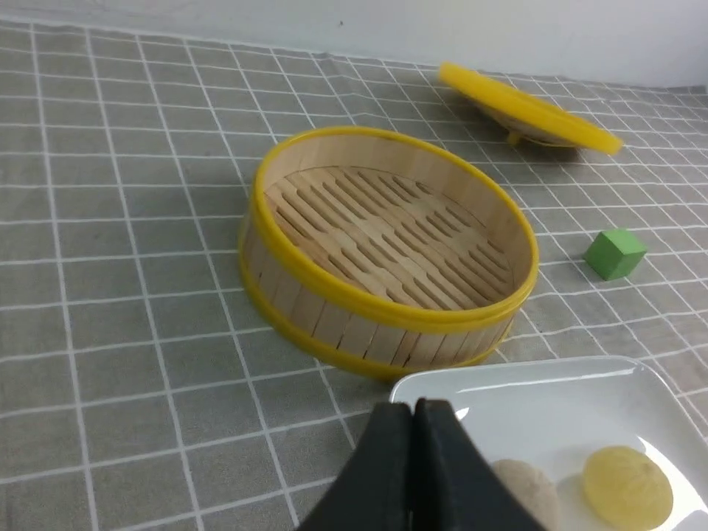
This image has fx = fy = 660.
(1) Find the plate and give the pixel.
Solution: [572, 380]
